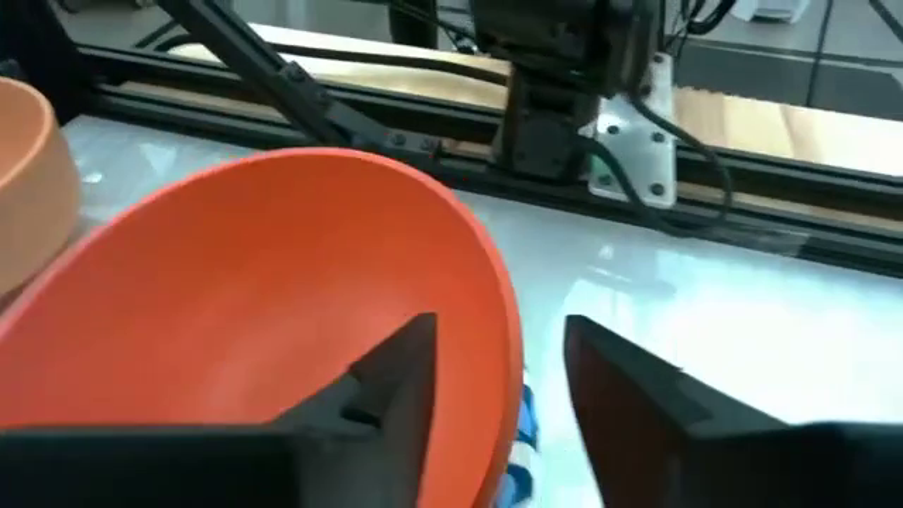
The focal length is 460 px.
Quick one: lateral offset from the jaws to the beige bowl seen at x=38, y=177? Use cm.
20.4 cm to the left

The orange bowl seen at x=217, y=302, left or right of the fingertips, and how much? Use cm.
9.8 cm to the left

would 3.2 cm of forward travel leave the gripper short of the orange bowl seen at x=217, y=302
Yes

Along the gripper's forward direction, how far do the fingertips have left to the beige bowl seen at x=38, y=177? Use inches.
4.4 in

